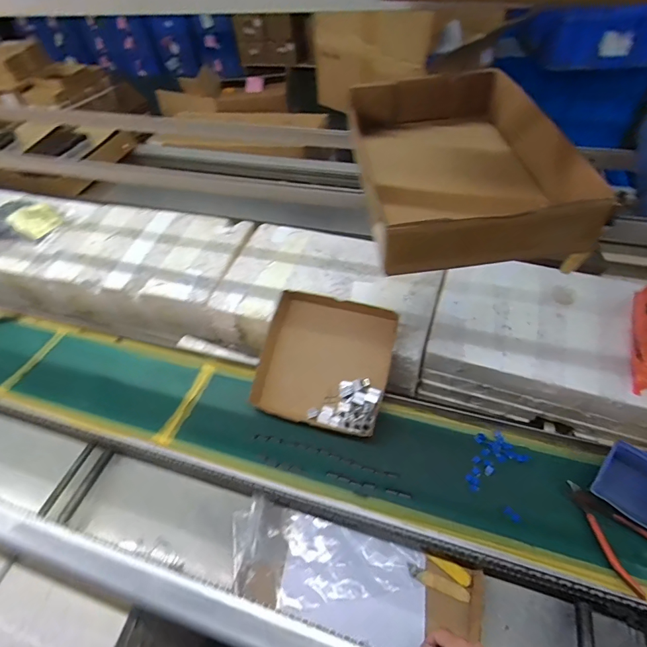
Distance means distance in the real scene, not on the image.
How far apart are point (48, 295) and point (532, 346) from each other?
1120 millimetres

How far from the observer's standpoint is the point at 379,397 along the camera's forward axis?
0.712 meters

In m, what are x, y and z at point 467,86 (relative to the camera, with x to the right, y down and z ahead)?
(0.241, -0.395, 0.676)

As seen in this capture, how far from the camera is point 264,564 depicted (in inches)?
26.22

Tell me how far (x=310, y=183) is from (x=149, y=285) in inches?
28.00

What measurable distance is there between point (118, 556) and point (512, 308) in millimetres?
804

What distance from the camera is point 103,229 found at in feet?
3.510

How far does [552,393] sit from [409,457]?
0.275 m

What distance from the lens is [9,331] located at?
0.952m

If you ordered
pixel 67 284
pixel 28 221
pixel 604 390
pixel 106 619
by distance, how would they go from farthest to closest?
pixel 28 221, pixel 67 284, pixel 106 619, pixel 604 390

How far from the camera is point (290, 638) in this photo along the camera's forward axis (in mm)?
523

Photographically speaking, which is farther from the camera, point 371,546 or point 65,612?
point 65,612

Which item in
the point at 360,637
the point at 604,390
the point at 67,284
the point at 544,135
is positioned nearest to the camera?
the point at 544,135

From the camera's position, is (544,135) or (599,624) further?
(599,624)

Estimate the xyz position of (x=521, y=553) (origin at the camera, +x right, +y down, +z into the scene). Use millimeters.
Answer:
(277, 322, 566)

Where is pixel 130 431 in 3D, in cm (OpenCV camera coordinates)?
(-35.0, 19.6, 73.3)

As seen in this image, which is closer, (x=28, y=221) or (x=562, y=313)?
(x=562, y=313)

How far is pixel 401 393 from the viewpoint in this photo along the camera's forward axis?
0.839m

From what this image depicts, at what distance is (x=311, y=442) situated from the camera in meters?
0.689

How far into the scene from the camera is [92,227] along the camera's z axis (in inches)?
42.30

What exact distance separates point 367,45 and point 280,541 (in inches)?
65.16

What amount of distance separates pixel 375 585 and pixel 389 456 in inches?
7.90

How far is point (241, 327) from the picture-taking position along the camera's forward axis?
0.868 m
